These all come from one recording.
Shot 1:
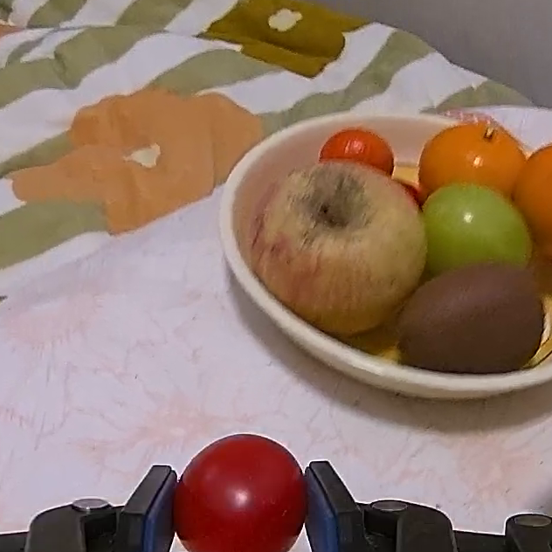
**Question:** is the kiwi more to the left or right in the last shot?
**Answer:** right

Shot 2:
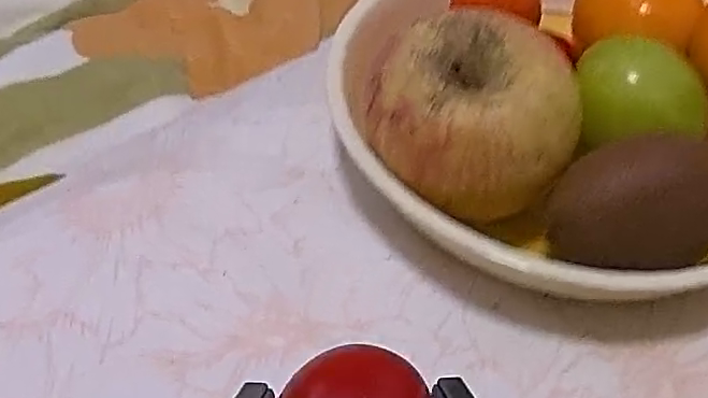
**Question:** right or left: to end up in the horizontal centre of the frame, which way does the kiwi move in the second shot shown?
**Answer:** left

